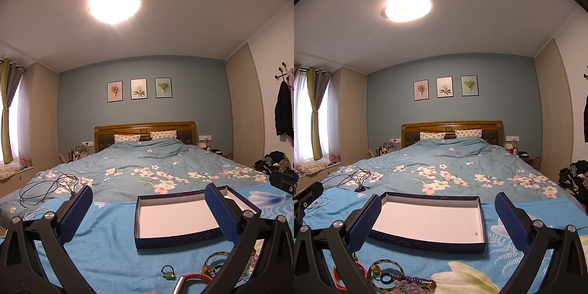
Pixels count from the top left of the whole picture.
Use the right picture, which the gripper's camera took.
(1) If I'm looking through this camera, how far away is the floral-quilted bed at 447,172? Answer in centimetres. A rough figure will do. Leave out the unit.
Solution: 94
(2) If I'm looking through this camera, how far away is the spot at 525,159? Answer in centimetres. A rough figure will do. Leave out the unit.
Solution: 204
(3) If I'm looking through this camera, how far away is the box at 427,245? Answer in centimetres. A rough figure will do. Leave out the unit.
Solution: 21
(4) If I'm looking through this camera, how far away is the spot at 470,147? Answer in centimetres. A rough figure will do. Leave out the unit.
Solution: 185
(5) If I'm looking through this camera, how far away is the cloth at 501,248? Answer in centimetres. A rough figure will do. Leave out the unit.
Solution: 20
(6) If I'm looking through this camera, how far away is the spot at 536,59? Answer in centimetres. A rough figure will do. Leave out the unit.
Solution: 179
